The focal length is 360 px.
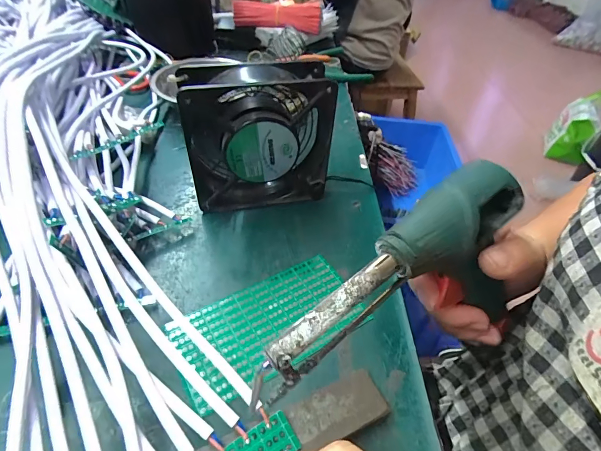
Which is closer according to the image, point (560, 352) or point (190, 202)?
point (560, 352)

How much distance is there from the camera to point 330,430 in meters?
0.19

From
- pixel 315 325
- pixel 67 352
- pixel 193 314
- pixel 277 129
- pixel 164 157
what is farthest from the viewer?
pixel 164 157

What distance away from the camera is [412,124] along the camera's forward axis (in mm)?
1190

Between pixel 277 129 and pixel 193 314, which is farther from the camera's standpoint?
pixel 277 129

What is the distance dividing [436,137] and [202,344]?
121.5cm

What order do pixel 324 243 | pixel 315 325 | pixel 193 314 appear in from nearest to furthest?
pixel 315 325
pixel 193 314
pixel 324 243

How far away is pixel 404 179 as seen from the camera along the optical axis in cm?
118.0

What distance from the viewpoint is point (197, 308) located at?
0.26 metres

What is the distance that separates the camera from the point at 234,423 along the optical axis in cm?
18.5

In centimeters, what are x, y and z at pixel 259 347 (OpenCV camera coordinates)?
(-2.7, 8.1, 23.8)

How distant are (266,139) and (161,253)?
0.419 ft

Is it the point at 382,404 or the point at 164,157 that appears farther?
the point at 164,157

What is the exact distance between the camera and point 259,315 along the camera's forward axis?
0.840ft

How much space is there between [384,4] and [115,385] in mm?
1227

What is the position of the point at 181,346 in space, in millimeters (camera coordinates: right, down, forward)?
(-70, 70, 209)

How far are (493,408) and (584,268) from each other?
0.13m

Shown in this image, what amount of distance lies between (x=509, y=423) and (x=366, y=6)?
1.13 meters

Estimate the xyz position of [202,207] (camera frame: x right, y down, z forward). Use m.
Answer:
(-0.089, -0.017, 0.325)

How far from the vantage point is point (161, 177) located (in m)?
0.36

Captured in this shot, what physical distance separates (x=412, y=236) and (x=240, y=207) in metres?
0.19

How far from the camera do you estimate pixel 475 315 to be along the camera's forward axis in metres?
0.23

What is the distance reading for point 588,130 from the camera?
2006mm
